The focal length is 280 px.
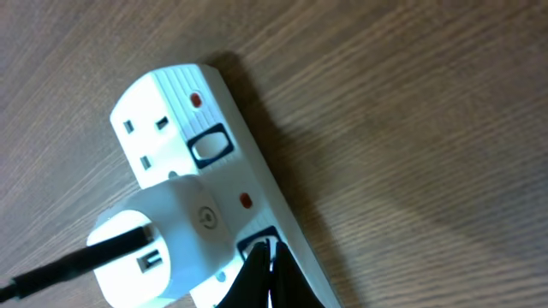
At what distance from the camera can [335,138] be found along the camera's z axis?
0.13 m

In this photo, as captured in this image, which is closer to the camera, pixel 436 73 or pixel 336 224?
pixel 436 73

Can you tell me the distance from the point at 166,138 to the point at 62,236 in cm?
18.2

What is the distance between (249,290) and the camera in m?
0.06

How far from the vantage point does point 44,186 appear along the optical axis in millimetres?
244

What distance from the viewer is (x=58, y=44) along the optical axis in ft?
0.69

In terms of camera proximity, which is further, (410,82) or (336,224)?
(336,224)

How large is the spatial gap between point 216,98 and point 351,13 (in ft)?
0.24

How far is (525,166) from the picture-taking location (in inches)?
3.91

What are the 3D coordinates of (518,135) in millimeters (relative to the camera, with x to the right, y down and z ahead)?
(89, -6, 99)

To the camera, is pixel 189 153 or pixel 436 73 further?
pixel 189 153

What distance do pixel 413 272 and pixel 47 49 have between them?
0.29m

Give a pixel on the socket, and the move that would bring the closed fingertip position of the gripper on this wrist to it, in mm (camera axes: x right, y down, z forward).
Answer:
(171, 94), offset (-49, -64, 43)

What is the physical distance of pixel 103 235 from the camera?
0.368 ft

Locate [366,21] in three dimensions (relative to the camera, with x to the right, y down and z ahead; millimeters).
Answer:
(40, -56, 116)

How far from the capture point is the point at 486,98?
102mm

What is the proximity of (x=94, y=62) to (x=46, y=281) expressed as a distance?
0.541ft

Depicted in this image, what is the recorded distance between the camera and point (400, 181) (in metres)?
0.12

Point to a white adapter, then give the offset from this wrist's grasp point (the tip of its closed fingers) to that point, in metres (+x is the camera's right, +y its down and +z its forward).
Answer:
(163, 248), offset (-0.040, 0.000, 0.007)
